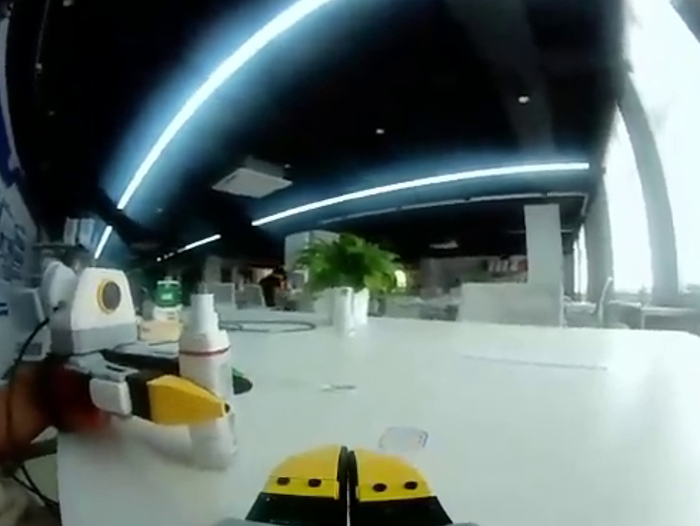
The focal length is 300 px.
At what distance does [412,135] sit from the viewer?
3.145m

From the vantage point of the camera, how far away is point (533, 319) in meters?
1.025

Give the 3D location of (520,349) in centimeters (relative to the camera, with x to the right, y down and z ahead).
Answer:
(35.2, 16.8, 53.8)

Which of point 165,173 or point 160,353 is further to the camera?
point 165,173

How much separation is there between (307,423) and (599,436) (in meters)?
0.253

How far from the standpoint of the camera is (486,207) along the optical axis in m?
4.893

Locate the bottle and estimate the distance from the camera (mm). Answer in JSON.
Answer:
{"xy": [206, 380], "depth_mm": 154}

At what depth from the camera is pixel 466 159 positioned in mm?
3501

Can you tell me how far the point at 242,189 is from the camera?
429.9cm

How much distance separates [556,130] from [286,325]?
3.397 meters

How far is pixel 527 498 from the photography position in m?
0.108

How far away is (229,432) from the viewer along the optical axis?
0.524ft

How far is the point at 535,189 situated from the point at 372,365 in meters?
4.760

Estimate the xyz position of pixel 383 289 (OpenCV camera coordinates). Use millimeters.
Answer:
(113, 89, 1023)

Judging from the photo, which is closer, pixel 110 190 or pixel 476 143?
pixel 476 143

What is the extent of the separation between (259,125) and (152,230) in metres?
3.458

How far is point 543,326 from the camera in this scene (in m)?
0.967
